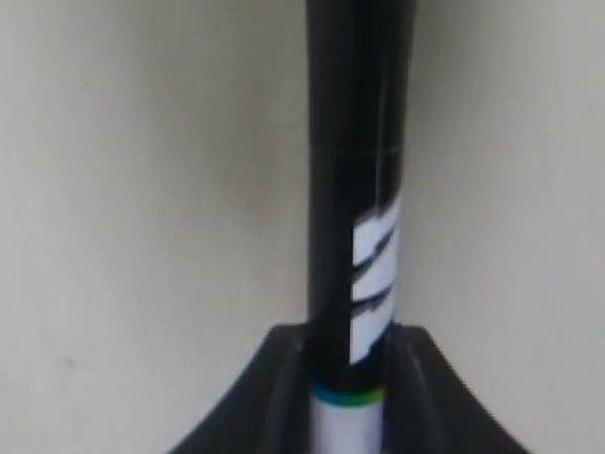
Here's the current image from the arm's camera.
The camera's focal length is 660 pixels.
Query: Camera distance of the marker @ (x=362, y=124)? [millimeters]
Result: 84
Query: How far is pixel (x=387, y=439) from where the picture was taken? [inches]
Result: 4.4
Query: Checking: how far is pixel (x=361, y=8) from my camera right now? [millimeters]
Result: 79
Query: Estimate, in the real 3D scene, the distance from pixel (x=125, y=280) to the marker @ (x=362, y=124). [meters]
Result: 0.078
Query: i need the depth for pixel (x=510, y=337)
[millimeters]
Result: 143
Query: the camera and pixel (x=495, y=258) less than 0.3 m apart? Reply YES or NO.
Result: YES.
